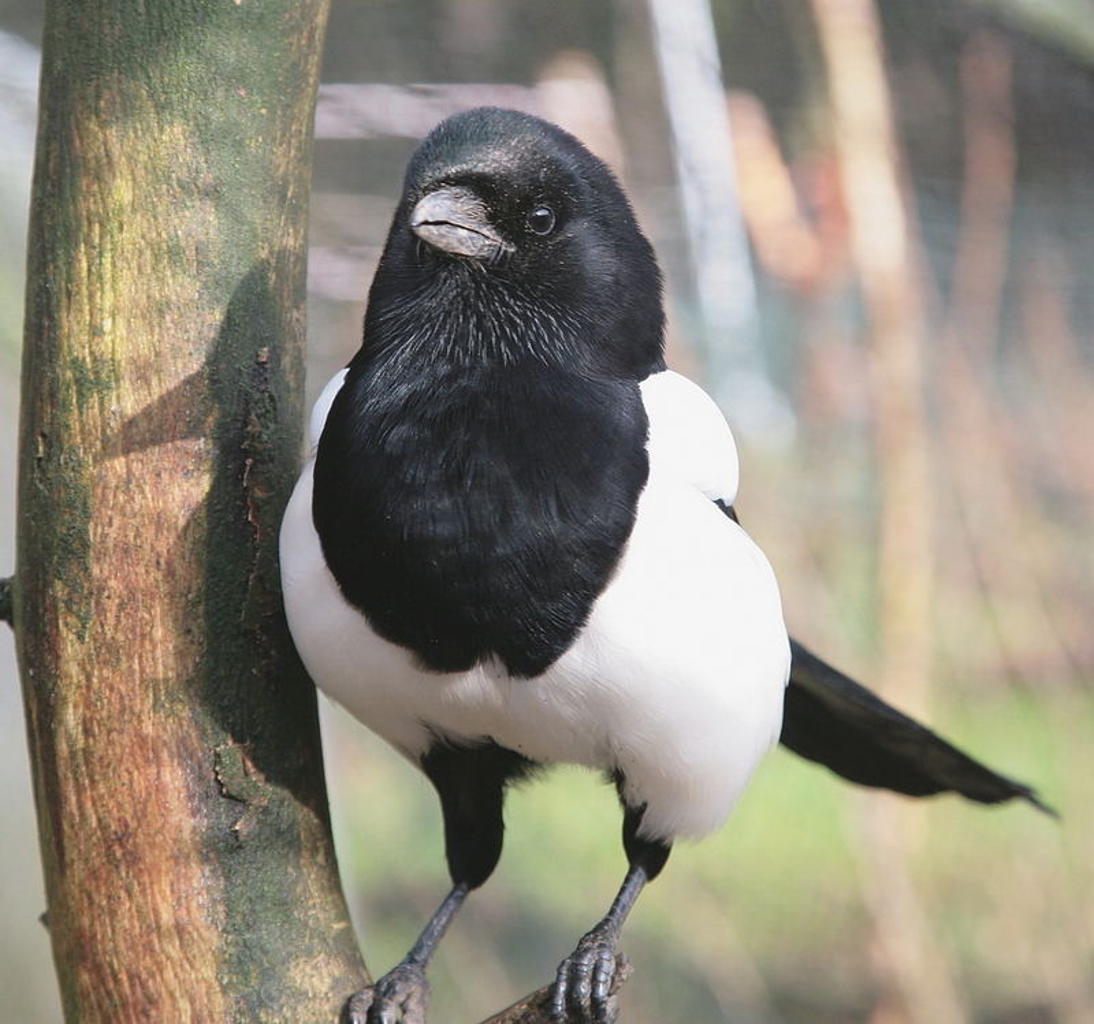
(1) So how far away from us is the magpie seen at [554, 546] in this picture?
a. 4038 millimetres
b. 2034 millimetres
c. 1025 millimetres
d. 516 millimetres
Solution: d
(2) What's the depth of pixel [487, 432] in this frame?
a. 522 millimetres
b. 365 millimetres
c. 255 millimetres
Solution: a
(3) Camera distance of pixel [476, 224]?
a. 1103 millimetres
b. 530 millimetres
c. 122 millimetres
d. 255 millimetres
Solution: b
(4) What is the distance between pixel [748, 666] and the magpie seen at [554, 546], measured point to point?
a. 16 millimetres
b. 70 millimetres
c. 33 millimetres
Solution: b
(5) Could you estimate how far pixel [376, 480] is from the camera?
a. 139 millimetres
b. 270 millimetres
c. 523 millimetres
Solution: c
